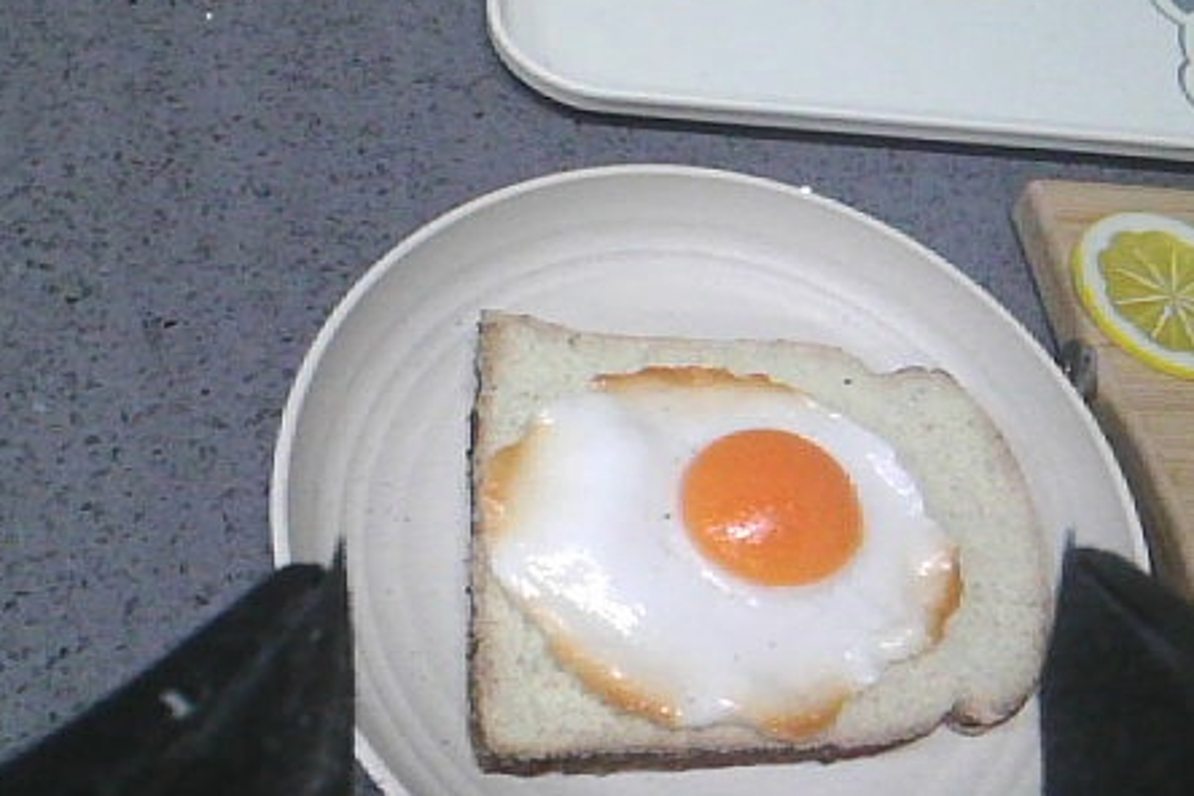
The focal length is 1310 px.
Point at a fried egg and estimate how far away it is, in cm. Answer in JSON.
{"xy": [724, 552], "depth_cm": 28.5}
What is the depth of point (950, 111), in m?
0.438
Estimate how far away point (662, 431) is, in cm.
30.1
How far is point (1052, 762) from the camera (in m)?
0.107
